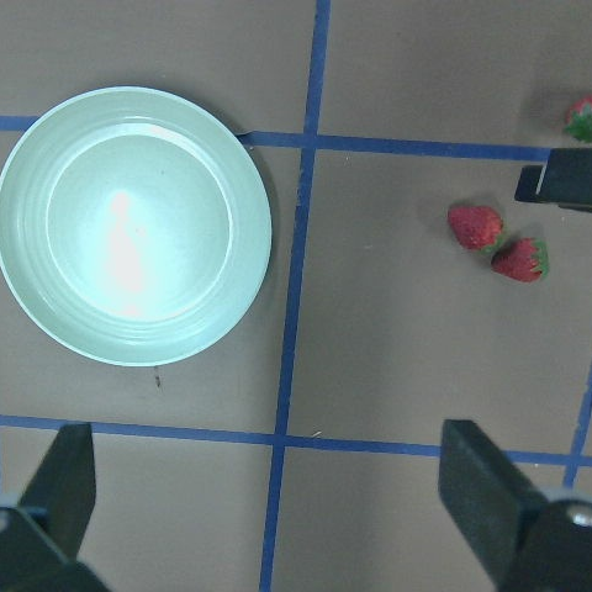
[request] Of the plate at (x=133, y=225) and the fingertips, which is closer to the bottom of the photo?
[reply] the fingertips
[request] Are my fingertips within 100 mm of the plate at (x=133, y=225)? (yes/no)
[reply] no
